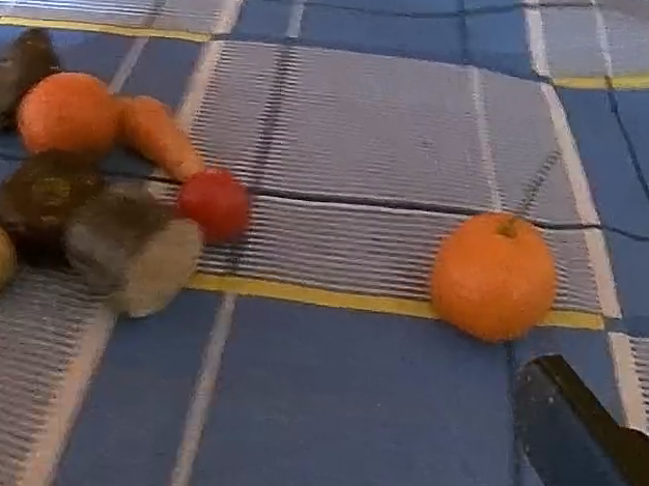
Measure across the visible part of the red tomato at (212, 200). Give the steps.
Real size ≈ 2.7 cm
Opposite edges: (191, 177), (243, 234)
Size in pixels = √((243 - 191)² + (234 - 177)²) = 77 px
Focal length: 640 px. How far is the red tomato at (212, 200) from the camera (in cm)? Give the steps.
Depth = focal length × real size / size in pixels = 640 × 2.7 / 77 = 22.4 cm
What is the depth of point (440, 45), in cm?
32.6
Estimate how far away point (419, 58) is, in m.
0.316
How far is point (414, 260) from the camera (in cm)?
21.7
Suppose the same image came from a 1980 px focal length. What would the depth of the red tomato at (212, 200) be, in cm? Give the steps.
Depth = focal length × real size / size in pixels = 1980 × 2.7 / 77 = 69.4 cm
